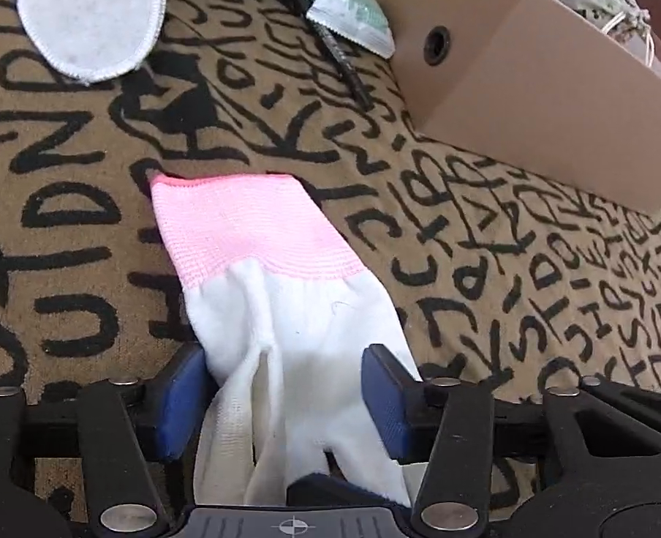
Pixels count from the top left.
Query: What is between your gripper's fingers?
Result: a white and pink glove
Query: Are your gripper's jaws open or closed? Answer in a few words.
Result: they are open
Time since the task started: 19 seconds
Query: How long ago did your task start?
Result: Your task started 19 seconds ago.
Query: I want to know how far pixel column 264, row 55 is from the camera. In cm, please.
Result: Pixel column 264, row 55 sits about 28.7 cm away.
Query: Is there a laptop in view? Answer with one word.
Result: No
